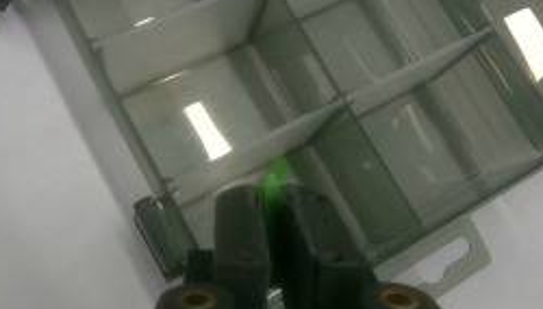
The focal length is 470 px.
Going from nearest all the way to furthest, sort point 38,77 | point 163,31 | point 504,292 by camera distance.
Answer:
point 163,31, point 38,77, point 504,292

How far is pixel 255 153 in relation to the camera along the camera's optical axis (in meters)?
0.155

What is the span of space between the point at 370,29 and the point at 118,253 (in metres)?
0.139

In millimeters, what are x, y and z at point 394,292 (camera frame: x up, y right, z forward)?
(-21, 18, 71)

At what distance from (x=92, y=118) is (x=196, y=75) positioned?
4.3 centimetres

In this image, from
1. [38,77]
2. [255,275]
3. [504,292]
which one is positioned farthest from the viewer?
[504,292]

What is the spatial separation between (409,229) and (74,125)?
12.2 cm

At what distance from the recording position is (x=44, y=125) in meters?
0.167

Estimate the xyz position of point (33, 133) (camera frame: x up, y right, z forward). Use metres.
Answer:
(0.008, -0.087, 0.165)

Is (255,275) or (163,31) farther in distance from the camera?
(163,31)

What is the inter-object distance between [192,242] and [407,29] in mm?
141

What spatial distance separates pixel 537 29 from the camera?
230 millimetres

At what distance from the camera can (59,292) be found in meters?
0.153

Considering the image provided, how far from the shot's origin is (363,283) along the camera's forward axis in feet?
0.239

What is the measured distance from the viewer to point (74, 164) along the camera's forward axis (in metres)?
0.166

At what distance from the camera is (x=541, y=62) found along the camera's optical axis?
0.226 m

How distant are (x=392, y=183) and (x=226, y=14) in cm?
7.8

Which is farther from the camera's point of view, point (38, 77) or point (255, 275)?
point (38, 77)

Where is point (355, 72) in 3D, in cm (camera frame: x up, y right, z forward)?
(3.3, 3.4, 20.4)

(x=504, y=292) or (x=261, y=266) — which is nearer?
(x=261, y=266)

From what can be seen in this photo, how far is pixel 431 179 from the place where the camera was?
7.80 inches

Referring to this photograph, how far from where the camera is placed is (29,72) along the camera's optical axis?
0.171m

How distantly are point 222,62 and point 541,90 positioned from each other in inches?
5.56
